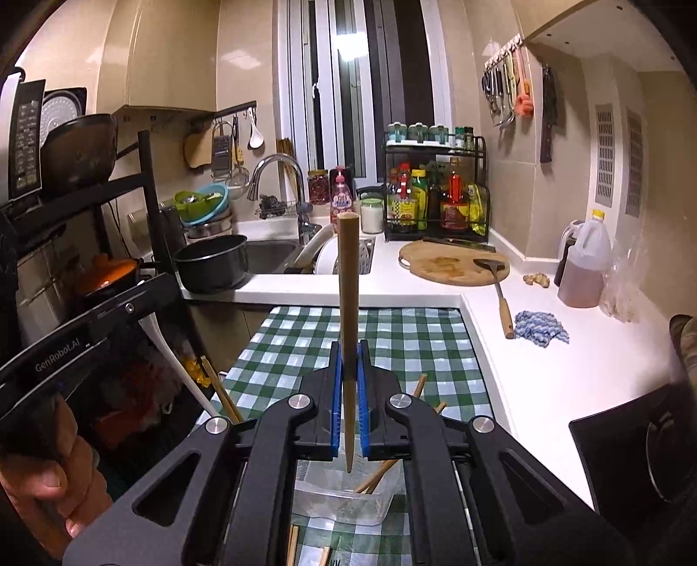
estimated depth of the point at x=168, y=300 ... 13.4 cm
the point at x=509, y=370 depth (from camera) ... 36.7 cm
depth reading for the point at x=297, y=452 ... 6.6 cm
